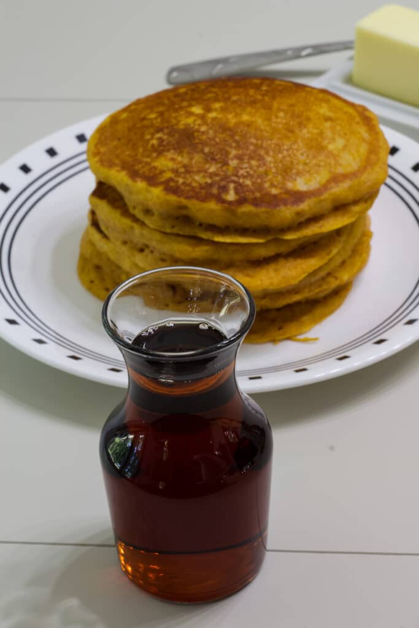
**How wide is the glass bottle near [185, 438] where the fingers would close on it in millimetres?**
Around 60 millimeters

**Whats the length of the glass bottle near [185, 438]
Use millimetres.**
Around 117 millimeters

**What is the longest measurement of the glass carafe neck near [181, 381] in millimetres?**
Around 35 millimeters

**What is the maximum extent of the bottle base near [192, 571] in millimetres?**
Around 49 millimeters

